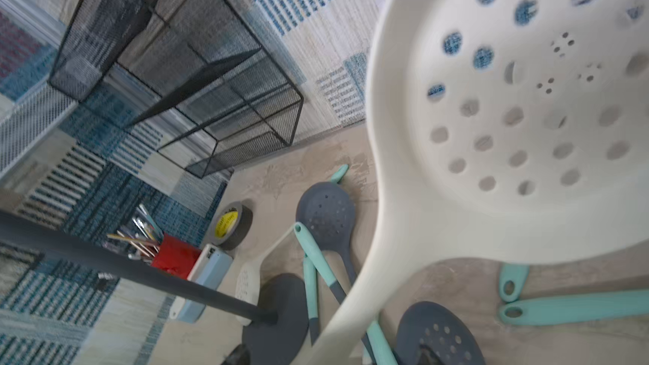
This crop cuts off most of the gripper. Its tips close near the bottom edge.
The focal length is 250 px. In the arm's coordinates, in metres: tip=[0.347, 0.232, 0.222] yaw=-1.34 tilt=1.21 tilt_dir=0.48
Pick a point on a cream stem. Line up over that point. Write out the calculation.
Cream stem: pixel (351, 320)
Spot straight below the gripper: (334, 363)
Offset right in the image ≈ 0.016 m
Offset up in the image ≈ 0.008 m
Image right, in the arm's axes = (cos(yaw), sin(yaw)) = (cos(-1.34), sin(-1.34)) = (0.229, -0.973)
Image up, in the arm's axes = (-sin(yaw), cos(yaw)) = (0.973, 0.229)
Move = offset right × image right + offset up × image up = 0.016 × (0.229, -0.973) + 0.008 × (0.973, 0.229) = (0.011, -0.014) m
Goal = tip + move = (0.347, 0.232) + (0.011, -0.014) = (0.358, 0.218) m
Length of the move = √(0.011² + (-0.014)²) = 0.018 m
Lined up to begin with (within 0.02 m)? 0.018 < 0.02, so yes
